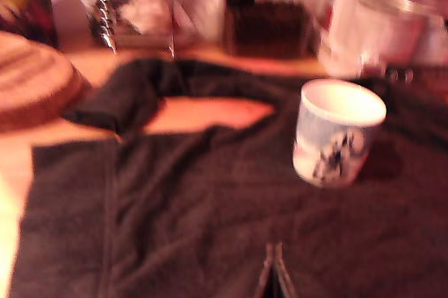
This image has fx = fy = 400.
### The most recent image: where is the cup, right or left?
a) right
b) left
a

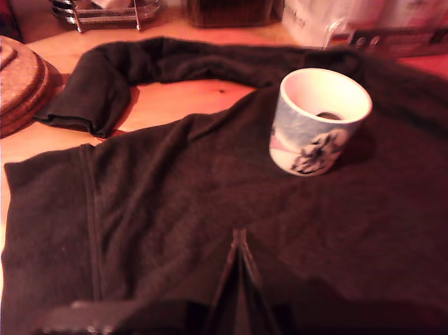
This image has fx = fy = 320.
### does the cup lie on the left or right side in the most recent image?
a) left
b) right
b

